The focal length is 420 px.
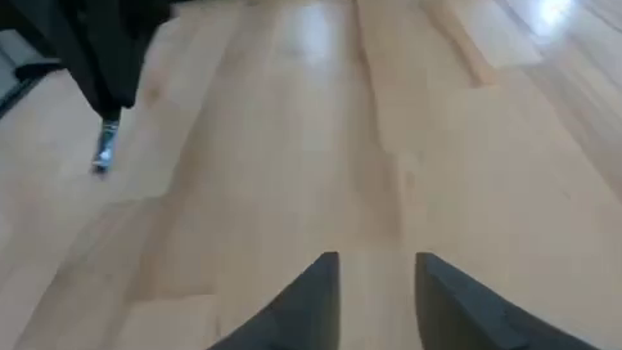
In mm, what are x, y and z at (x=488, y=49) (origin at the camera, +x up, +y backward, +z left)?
(104, -343, -148)

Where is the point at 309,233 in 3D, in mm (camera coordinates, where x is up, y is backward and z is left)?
(-31, -220, 1)

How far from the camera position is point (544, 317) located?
161 millimetres

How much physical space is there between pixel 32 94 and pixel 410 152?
378mm

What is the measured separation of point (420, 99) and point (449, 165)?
7.7cm

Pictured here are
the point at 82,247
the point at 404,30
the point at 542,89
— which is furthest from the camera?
the point at 404,30

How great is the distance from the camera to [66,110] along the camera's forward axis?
0.390 m

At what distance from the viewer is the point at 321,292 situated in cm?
7.9

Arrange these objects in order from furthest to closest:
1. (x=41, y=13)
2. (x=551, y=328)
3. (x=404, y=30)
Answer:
(x=404, y=30), (x=41, y=13), (x=551, y=328)

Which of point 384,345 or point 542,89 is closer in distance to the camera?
point 384,345

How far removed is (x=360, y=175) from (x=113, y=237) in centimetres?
14.7

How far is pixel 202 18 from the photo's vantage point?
1.711 ft

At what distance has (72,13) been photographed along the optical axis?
0.209m

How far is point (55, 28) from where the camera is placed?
0.207 m

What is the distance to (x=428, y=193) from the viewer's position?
0.227 metres

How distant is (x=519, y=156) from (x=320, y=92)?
6.28 inches

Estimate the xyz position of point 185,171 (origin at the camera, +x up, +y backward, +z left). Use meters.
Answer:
(0.002, -0.284, 0.082)

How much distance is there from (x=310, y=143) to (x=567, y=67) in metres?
0.200

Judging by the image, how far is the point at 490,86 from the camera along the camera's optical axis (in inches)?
11.77

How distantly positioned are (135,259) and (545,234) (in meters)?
0.211

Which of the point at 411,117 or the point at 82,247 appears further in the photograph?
the point at 411,117

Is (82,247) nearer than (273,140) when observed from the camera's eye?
Yes

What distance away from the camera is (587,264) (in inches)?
6.88
